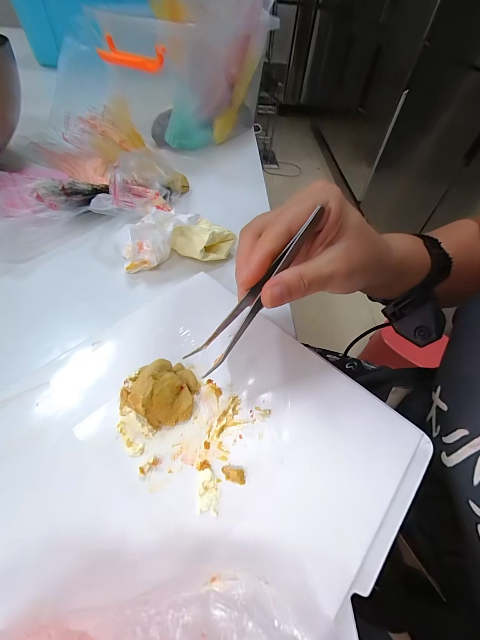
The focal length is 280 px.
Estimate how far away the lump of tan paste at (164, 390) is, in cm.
17.7
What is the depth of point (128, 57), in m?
0.364
